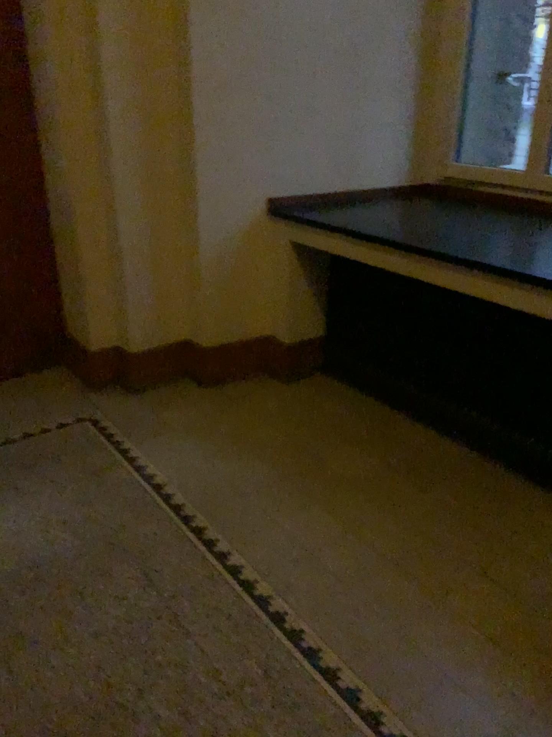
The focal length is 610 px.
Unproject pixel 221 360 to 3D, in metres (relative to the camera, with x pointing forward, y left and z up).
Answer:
(3.32, 0.29, 0.00)

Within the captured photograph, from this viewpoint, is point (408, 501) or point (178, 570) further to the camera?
point (408, 501)

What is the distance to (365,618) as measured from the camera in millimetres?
1847

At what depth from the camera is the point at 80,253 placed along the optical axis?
302 cm

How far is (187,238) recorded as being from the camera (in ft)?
10.3

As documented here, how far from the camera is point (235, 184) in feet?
9.92

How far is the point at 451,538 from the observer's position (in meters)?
2.18

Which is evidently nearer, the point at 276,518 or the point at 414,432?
the point at 276,518

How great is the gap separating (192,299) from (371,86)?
1434 mm

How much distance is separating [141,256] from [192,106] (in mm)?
744

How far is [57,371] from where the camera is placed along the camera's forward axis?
340 centimetres

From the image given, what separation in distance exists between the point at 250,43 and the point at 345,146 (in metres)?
0.73

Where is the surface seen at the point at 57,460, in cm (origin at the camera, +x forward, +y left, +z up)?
(262, 92, -43)

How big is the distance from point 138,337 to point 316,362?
0.97 m

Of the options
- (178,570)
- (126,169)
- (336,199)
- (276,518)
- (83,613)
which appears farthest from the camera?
(336,199)

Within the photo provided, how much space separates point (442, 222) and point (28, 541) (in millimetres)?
2306

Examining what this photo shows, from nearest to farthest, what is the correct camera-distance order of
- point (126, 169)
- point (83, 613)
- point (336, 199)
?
point (83, 613) < point (126, 169) < point (336, 199)

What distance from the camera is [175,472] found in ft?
8.36

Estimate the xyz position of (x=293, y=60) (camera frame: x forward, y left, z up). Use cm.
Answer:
(293, -9, 143)

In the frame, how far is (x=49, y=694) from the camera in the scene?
5.31 ft

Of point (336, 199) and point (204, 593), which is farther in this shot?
point (336, 199)

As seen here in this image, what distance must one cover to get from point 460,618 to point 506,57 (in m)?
3.05

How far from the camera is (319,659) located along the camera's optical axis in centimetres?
172
